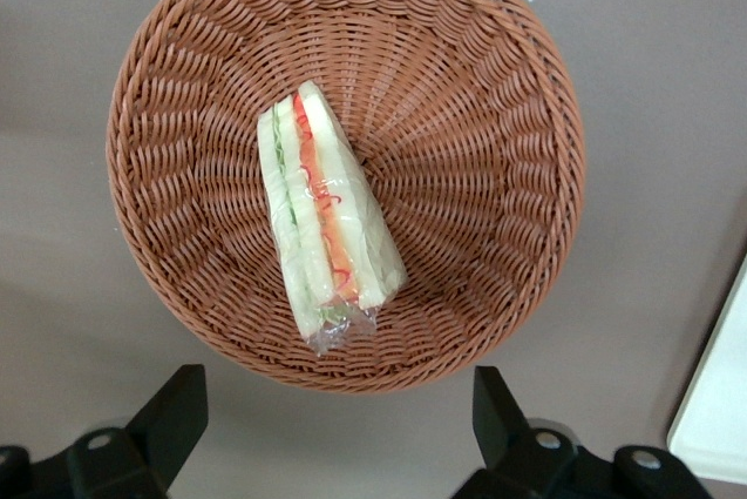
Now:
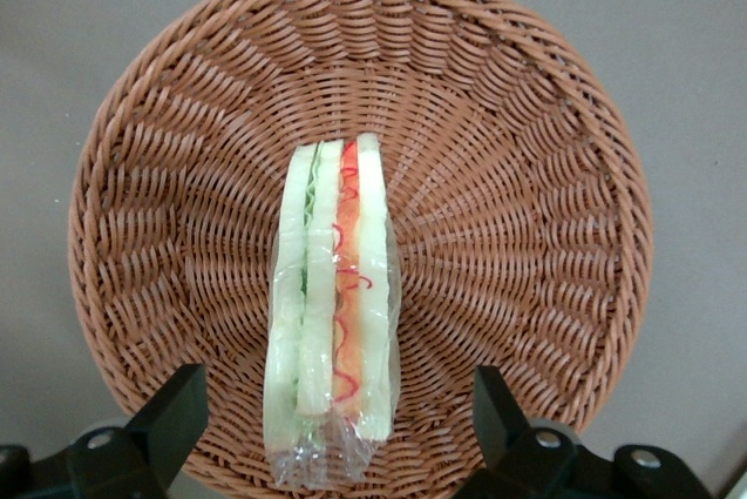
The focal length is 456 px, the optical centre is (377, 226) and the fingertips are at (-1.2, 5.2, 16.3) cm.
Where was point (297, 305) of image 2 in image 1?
[291, 233]
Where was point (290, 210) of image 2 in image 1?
[268, 168]
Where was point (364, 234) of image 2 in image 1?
[324, 163]
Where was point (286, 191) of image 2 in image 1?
[262, 154]
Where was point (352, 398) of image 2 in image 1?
[347, 283]
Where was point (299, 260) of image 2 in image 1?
[284, 201]
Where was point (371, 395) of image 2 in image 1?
[358, 276]
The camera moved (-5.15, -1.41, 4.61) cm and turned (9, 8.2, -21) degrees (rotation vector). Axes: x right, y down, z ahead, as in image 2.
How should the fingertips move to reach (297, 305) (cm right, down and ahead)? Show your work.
Match in image 1: (291, 233)
Lens distortion: small
Corrected for the turn = (291, 233) rotated by (-9, -8.2, 21) degrees = (211, 260)
Shift in x = 211 - 297 = -86 px
Pixels from centre = 211 - 377 = -166 px
Depth = (focal length × move right - pixels from centre × move ahead) / shift = (456 × (-5.15) - (-166) × 4.61) / (-86) = (-2348.4 - (-765.26)) / (-86) = -1583.14 / (-86) = 18.4 cm
Right of the camera = (x - centre x) × depth / focal length = (297 - 377) × 18.4 / 456 = -3.2 cm
Down from the camera = (y - centre y) × depth / focal length = (305 - 226) × 18.4 / 456 = 3.2 cm
Offset = (right, down, depth) - fingertips = (-3.2, 3.2, 18.4) - (-1.2, 5.2, 16.3) = (-2.0, -2.0, 2.1) cm
Between the fingers? no
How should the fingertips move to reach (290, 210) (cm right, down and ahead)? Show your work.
Match in image 1: (268, 168)
Lens distortion: small
Corrected for the turn = (268, 168) rotated by (-9, -8.2, 21) degrees = (216, 189)
Shift in x = 216 - 290 = -74 px
Pixels from centre = 216 - 377 = -161 px
Depth = (focal length × move right - pixels from centre × move ahead) / shift = (456 × (-5.15) - (-161) × 4.61) / (-74) = (-2348.4 - (-742.21)) / (-74) = -1606.19 / (-74) = 21.7 cm
Right of the camera = (x - centre x) × depth / focal length = (290 - 377) × 21.7 / 456 = -4.1 cm
Down from the camera = (y - centre y) × depth / focal length = (210 - 226) × 21.7 / 456 = -0.8 cm
Offset = (right, down, depth) - fingertips = (-4.1, -0.8, 21.7) - (-1.2, 5.2, 16.3) = (-2.9, -6.0, 5.4) cm
Between the fingers? no
